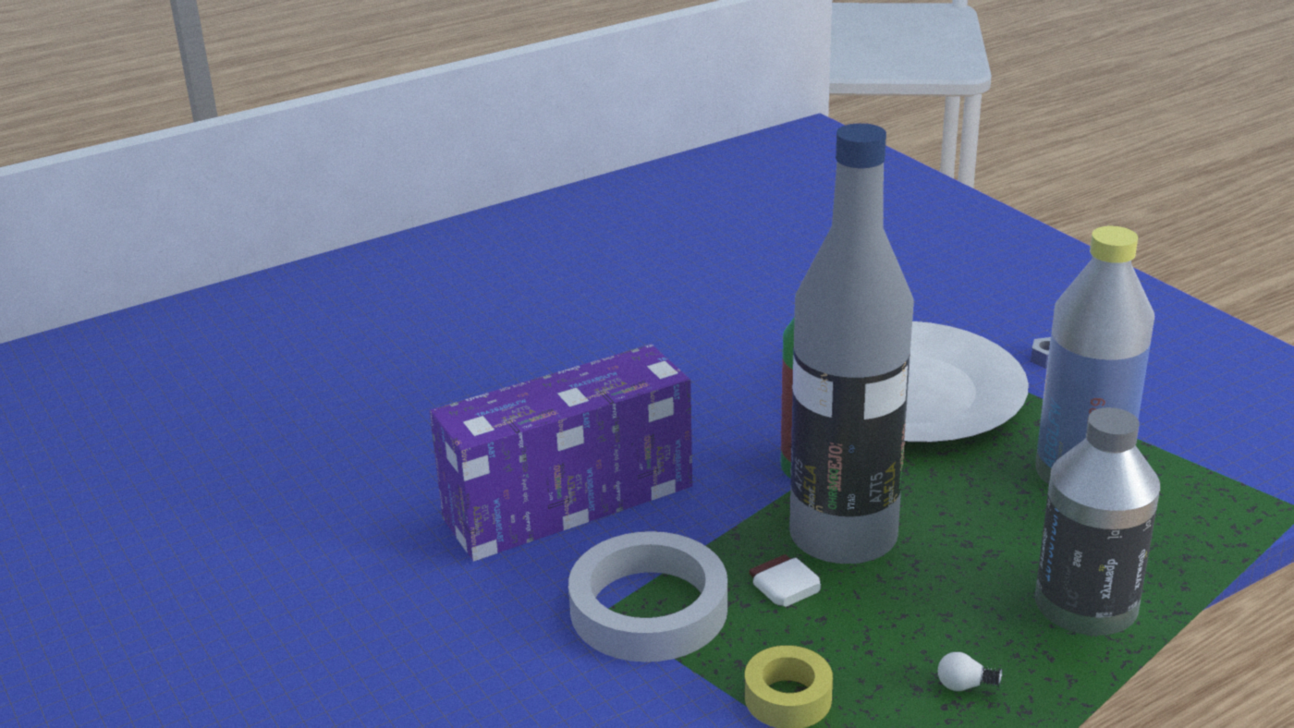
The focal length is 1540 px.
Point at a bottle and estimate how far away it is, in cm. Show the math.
Location: (1097, 528)
Opposite edges: (1079, 633), (1117, 408)
Apparent size = √((1117 − 1079)² + (633 − 408)²) = 228 px
Actual size ≈ 15.1 cm
Depth = focal length × actual size ÷ apparent size = 1540 × 15.1 ÷ 228 = 102.0 cm
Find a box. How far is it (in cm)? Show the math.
Location: (562, 450)
Opposite edges: (439, 489), (690, 414)
Apparent size = √((690 − 439)² + (489 − 414)²) = 262 px
Actual size ≈ 18.6 cm
Depth = focal length × actual size ÷ apparent size = 1540 × 18.6 ÷ 262 = 109.3 cm
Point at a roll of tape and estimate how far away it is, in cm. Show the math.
Location: (788, 704)
Opposite edges: (745, 686), (831, 686)
Apparent size = 831 − 745 = 86 px
Actual size ≈ 5.2 cm
Depth = focal length × actual size ÷ apparent size = 1540 × 5.2 ÷ 86 = 93.1 cm
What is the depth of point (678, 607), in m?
1.020
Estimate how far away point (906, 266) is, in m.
1.427
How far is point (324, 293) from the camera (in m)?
1.416
